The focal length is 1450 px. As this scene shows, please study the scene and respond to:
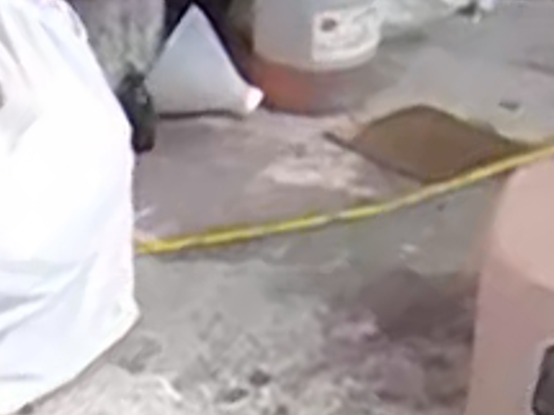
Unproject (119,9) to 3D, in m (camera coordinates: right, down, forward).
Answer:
(-0.183, -0.231, 1.687)

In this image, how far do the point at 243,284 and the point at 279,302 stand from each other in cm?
4.7

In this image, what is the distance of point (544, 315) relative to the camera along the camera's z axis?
109.2cm

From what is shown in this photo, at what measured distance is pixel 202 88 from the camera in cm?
178.5

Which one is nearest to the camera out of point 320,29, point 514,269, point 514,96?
point 514,269

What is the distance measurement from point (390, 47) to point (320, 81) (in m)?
0.318

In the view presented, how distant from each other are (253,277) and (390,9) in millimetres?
572

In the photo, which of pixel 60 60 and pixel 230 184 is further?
pixel 230 184

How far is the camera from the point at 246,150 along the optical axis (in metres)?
1.670

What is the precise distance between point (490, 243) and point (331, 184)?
46.1 cm

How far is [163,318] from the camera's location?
52.67 inches

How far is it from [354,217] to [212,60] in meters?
0.342

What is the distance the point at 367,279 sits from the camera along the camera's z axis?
1453 millimetres

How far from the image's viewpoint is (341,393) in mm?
1244

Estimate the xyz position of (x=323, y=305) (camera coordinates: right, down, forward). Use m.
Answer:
(0.044, 0.094, 1.395)

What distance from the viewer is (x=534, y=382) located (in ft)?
3.650

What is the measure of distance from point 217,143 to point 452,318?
1.451 ft

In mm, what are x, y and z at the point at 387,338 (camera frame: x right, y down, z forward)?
(102, 121, 1339)

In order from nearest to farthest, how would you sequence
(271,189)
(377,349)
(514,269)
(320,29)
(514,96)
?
(514,269), (377,349), (271,189), (320,29), (514,96)

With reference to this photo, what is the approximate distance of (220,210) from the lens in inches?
63.91

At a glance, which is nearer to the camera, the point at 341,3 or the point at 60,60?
the point at 60,60

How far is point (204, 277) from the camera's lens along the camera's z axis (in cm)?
142.4
